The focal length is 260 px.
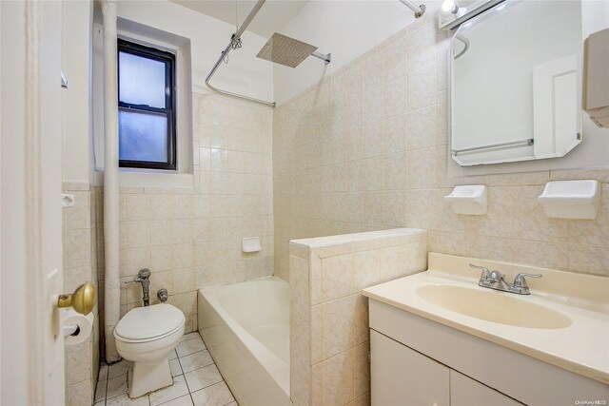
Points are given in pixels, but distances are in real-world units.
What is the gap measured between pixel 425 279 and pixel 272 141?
201cm

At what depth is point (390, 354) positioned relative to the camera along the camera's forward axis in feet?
3.27

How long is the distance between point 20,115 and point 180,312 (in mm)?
1814

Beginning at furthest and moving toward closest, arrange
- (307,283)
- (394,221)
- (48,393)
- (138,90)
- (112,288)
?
(138,90) → (112,288) → (394,221) → (307,283) → (48,393)

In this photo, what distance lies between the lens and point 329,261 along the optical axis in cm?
100

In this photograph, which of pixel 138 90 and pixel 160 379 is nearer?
pixel 160 379

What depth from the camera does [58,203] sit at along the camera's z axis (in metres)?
0.41

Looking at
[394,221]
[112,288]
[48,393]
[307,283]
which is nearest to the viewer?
[48,393]

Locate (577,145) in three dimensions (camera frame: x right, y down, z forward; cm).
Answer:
(98, -21, 92)

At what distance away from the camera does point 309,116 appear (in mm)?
2193

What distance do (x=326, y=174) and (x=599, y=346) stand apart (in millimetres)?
1607

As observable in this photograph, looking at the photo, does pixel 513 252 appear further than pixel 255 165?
No

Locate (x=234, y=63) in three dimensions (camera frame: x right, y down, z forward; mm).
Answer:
(-673, -1346, 2473)

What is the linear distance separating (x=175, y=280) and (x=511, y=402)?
7.39ft

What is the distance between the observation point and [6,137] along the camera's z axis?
0.94 ft

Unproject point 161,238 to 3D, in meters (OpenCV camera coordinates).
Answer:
(-1.20, 0.29, 2.14)

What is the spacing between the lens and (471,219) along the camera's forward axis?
1224 millimetres

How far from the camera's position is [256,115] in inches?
103

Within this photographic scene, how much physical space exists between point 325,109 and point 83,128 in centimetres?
159

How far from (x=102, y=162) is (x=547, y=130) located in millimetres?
2708

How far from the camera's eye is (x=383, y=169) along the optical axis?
1.60 meters

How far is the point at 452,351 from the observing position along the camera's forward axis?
2.68ft

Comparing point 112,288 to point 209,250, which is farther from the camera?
point 209,250
